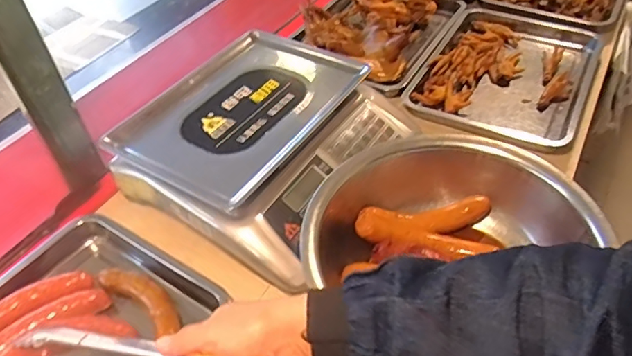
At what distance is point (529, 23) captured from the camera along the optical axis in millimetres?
1054

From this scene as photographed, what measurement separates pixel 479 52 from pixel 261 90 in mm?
470

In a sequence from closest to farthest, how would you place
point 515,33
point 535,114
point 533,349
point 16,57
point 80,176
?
point 533,349 < point 16,57 < point 80,176 < point 535,114 < point 515,33

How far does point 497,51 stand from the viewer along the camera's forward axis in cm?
99.5

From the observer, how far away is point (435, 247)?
660 millimetres

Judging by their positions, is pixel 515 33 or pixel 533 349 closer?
pixel 533 349

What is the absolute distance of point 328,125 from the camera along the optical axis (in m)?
0.755

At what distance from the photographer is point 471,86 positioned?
0.960 meters

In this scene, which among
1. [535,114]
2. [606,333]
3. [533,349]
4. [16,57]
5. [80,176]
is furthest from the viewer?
[535,114]

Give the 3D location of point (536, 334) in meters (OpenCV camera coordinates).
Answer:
(0.148, 0.104, 0.349)

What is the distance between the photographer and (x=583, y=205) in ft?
1.993

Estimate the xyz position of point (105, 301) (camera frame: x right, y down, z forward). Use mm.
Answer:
(-259, 152, 663)

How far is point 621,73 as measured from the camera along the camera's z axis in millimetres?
1188

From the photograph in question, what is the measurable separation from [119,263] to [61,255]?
9.0 cm

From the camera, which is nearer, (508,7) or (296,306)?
(296,306)

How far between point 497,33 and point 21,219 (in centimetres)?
91.7

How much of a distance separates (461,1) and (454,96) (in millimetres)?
336

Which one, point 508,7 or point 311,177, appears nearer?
point 311,177

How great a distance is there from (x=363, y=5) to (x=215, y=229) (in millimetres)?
615

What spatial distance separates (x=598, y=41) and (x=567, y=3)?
0.141 meters

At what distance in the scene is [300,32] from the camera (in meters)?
1.020

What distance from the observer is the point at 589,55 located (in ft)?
3.299

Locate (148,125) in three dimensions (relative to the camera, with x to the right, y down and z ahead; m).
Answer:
(-0.237, -0.076, 0.744)
